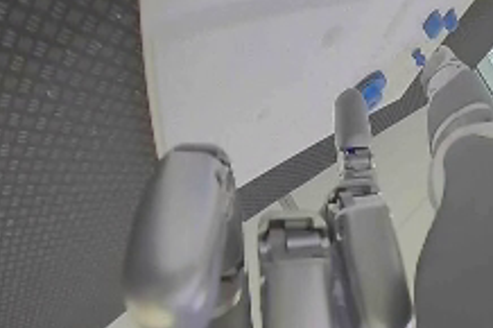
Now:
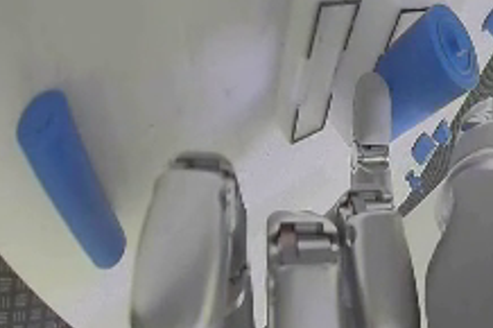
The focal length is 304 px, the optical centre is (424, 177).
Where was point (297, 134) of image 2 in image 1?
out of view
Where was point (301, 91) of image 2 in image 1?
out of view
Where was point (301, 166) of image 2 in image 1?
out of view
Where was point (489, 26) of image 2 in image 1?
out of view
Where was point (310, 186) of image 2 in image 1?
out of view
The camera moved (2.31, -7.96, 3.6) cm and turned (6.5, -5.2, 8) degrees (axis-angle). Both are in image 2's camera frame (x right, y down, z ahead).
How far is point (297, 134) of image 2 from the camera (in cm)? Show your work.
Match in image 1: out of view, so can't triangulate
Depth by eye ≈ 12.3 cm
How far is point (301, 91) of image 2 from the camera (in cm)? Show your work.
Match in image 1: out of view, so can't triangulate
Depth by eye ≈ 10.9 cm
